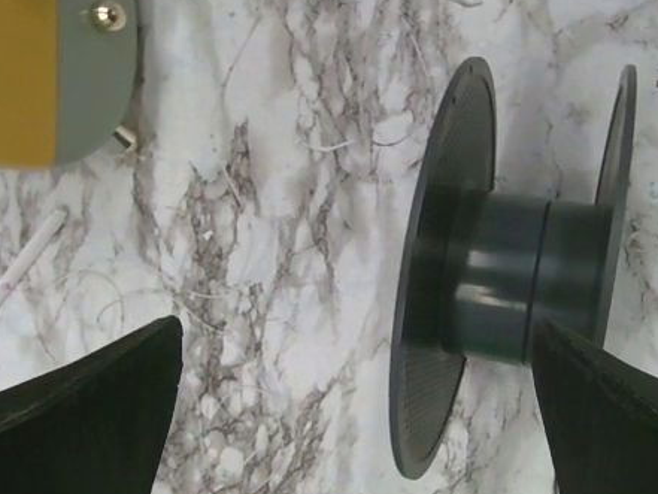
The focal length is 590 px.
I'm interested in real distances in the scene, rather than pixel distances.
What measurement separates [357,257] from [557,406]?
28.9 cm

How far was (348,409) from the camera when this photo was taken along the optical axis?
1.343 feet

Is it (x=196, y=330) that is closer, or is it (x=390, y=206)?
(x=390, y=206)

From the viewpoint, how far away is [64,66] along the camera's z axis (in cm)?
39.6

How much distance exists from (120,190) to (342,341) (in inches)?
8.80

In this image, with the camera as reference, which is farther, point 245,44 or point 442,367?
point 245,44

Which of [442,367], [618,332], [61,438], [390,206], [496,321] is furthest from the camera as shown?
[390,206]

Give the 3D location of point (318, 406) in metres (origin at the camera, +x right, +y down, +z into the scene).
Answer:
(-0.007, 0.114, 0.418)

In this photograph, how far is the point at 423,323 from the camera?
224 mm

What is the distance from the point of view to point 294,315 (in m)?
0.427

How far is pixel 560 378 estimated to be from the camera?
121mm

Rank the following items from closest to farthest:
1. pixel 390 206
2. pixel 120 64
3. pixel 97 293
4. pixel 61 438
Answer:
pixel 61 438 → pixel 390 206 → pixel 120 64 → pixel 97 293

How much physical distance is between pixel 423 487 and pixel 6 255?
40.5 cm

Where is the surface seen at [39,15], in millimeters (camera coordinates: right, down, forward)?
(-177, -142, 376)

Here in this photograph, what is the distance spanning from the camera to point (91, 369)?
11.1cm

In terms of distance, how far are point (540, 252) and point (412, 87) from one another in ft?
0.658

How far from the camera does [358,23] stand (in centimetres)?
41.4

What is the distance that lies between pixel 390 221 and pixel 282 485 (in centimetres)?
20.8

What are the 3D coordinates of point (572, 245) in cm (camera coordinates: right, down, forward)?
(9.9, -0.1, 23.0)

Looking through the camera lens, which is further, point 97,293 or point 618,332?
point 97,293

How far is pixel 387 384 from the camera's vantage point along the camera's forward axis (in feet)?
1.309

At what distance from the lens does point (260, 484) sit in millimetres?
434

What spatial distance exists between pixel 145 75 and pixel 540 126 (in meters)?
0.310
